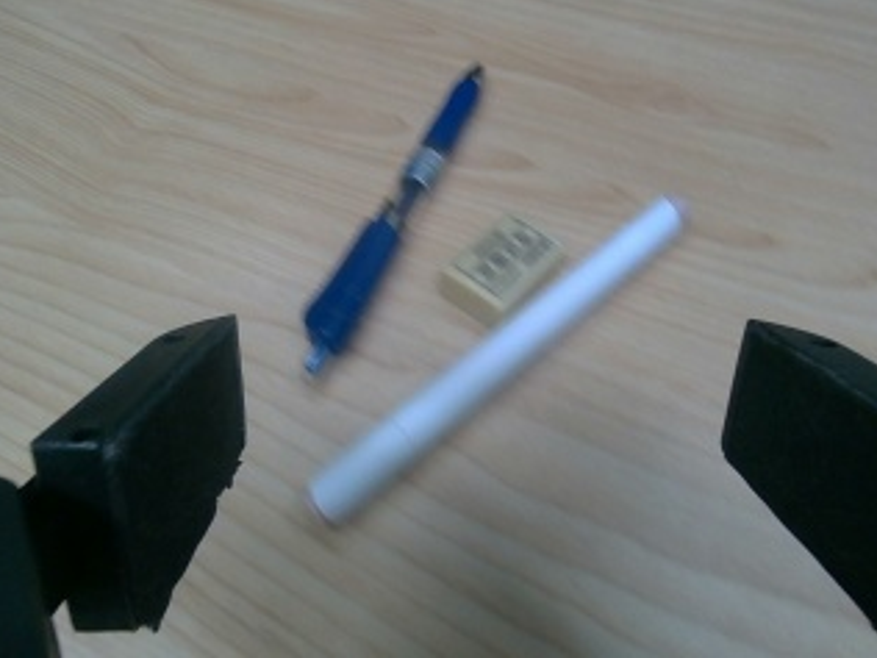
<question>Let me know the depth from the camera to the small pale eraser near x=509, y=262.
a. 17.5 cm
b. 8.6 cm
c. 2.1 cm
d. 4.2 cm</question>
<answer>a</answer>
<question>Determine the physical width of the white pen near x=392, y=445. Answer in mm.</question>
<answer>12 mm.</answer>
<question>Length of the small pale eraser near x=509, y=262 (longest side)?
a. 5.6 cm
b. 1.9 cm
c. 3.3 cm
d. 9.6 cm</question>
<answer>c</answer>
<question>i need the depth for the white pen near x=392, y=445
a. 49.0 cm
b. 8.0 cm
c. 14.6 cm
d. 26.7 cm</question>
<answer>c</answer>
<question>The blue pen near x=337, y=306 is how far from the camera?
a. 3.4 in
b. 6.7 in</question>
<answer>b</answer>
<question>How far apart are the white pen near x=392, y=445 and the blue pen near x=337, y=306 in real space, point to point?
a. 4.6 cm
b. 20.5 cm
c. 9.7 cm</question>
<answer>a</answer>
